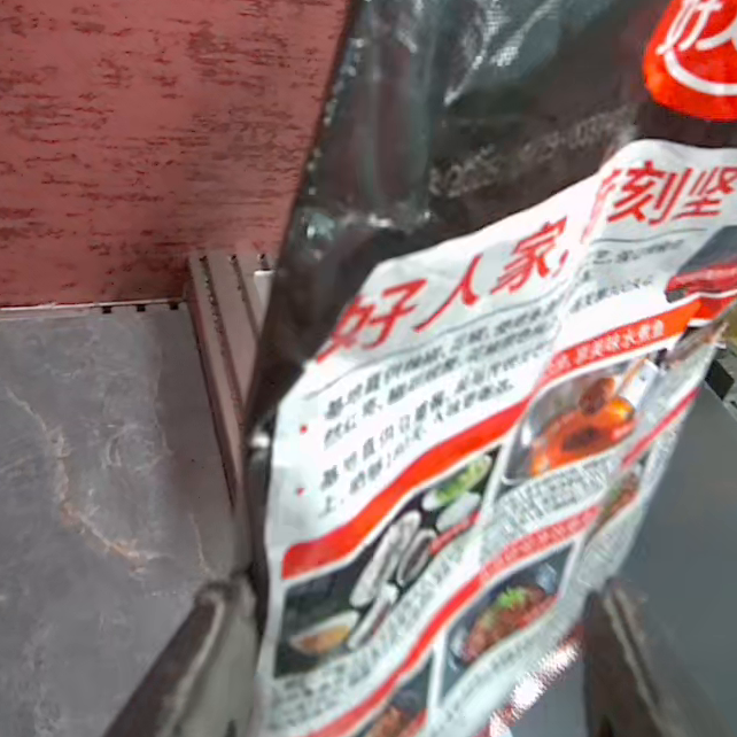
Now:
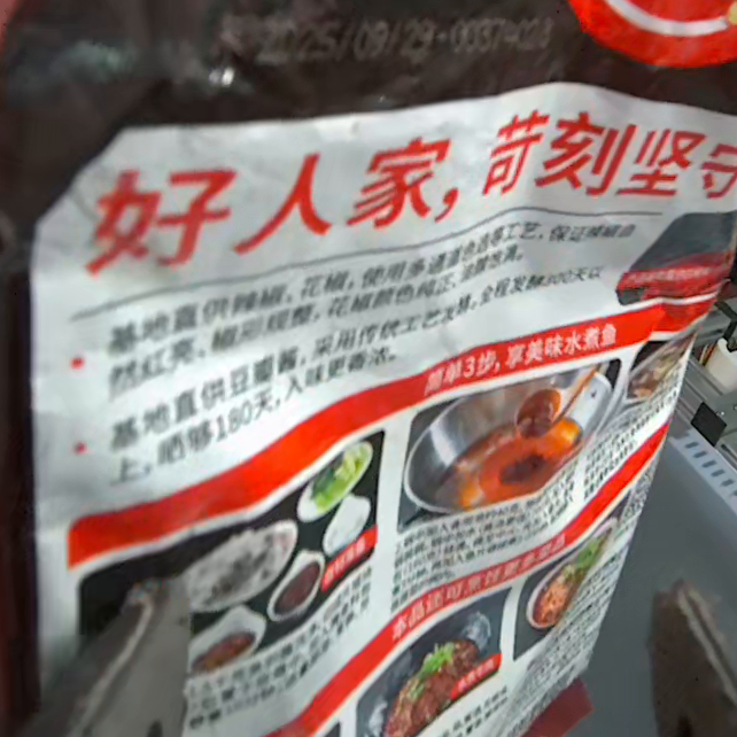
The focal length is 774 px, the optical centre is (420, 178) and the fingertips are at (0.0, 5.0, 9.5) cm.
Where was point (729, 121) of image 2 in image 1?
out of view
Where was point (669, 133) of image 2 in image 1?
[717, 170]
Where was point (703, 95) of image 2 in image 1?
out of view
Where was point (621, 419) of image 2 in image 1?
[659, 390]
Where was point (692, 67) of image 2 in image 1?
out of view
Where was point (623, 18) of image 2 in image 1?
[685, 87]
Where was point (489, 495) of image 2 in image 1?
[552, 462]
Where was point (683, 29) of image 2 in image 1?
[733, 89]
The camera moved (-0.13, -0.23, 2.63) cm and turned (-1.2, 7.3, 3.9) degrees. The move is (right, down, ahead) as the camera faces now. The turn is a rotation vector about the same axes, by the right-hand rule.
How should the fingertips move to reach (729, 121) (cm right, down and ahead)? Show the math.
Match in image 1: out of view, so can't triangulate
Depth by eye ≈ 12.0 cm
Right of the camera = (x - centre x) × depth / focal length = (729 - 420) × 12.0 / 774 = 4.8 cm
Down from the camera = (y - centre y) × depth / focal length = (121 - 178) × 12.0 / 774 = -0.9 cm
Offset = (right, down, depth) - fingertips = (4.8, -0.9, 12.0) - (0.0, 5.0, 9.5) = (4.8, -5.9, 2.5) cm
Between the fingers? no
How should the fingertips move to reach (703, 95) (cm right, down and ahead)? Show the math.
Match in image 1: out of view, so can't triangulate
Depth by eye ≈ 11.5 cm
Right of the camera = (x - centre x) × depth / focal length = (703 - 420) × 11.5 / 774 = 4.2 cm
Down from the camera = (y - centre y) × depth / focal length = (95 - 178) × 11.5 / 774 = -1.2 cm
Offset = (right, down, depth) - fingertips = (4.2, -1.2, 11.5) - (0.0, 5.0, 9.5) = (4.2, -6.2, 2.0) cm
Between the fingers? no
